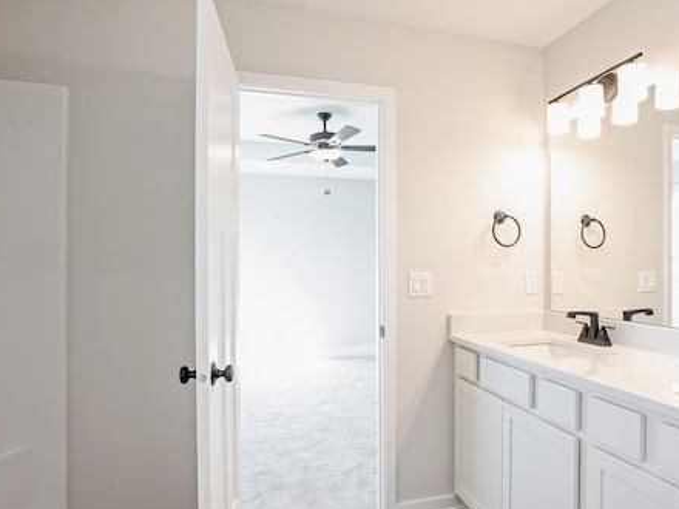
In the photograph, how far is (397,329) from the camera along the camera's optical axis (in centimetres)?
222

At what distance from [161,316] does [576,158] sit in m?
2.09

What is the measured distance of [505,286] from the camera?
233cm

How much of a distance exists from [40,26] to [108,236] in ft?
2.86

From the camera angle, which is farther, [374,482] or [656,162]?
[374,482]

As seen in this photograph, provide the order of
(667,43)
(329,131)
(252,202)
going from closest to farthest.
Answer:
1. (667,43)
2. (329,131)
3. (252,202)

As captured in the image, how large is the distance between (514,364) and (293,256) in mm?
4506

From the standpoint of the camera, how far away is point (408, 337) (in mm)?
2239

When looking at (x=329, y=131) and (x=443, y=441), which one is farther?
(x=329, y=131)

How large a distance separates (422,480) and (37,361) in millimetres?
1763

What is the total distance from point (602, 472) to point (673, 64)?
1.55m

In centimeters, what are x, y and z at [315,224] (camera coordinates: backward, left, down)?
(-614, 30, -40)

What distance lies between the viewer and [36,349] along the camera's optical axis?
1906 millimetres

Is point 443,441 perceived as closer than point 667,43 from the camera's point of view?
No

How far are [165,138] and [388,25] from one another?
117 cm

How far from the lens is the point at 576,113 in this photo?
2.16m

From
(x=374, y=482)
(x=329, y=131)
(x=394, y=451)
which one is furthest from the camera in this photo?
(x=329, y=131)

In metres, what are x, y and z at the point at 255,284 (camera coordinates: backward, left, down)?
(-5.99, 1.05, 0.38)

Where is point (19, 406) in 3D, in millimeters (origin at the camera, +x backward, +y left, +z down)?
(-1883, 1219, 583)

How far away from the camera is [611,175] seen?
203 cm

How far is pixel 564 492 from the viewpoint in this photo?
4.98 ft

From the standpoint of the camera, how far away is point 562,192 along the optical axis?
2.28 meters

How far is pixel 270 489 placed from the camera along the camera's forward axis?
2578 mm
